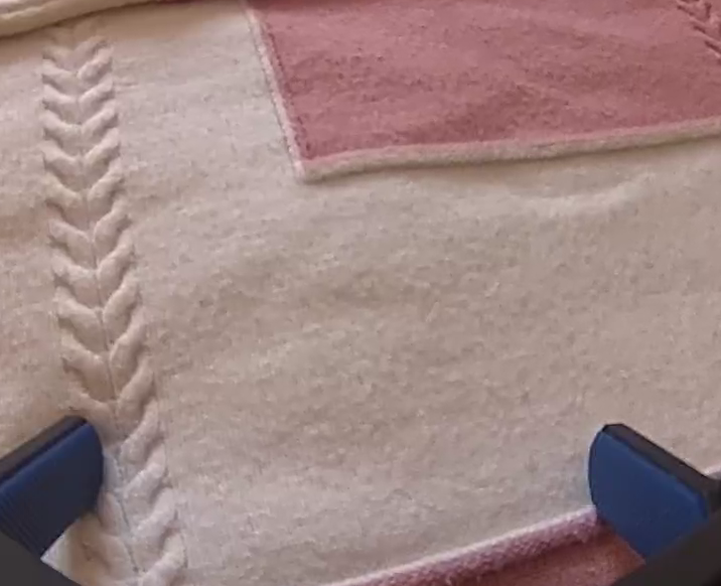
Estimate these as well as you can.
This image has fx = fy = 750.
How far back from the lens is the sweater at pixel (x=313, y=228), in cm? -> 17.6cm.
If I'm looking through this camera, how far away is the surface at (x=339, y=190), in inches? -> 7.2in.
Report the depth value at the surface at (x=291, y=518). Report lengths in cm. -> 14.1cm.
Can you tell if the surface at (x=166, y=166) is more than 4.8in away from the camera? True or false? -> True.
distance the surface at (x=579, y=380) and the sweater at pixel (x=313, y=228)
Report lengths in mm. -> 72mm.
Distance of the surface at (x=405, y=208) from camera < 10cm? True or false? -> False.
